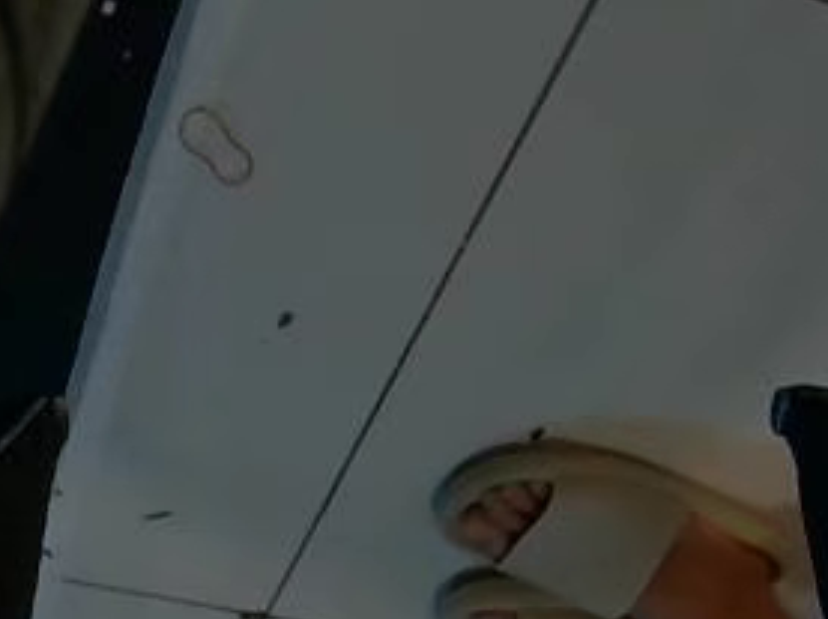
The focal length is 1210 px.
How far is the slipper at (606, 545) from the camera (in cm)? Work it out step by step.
Actual size: about 10.4 cm
Endpoints: (581, 604), (643, 462)
Size in the image = sqrt((643 - 581)^2 + (604 - 462)^2) = 155 px
Depth = focal length * actual size / size in the image = 1210 * 10.4 / 155 = 81.2 cm
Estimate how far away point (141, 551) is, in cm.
80.1
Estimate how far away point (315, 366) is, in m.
0.712
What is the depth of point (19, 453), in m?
0.100
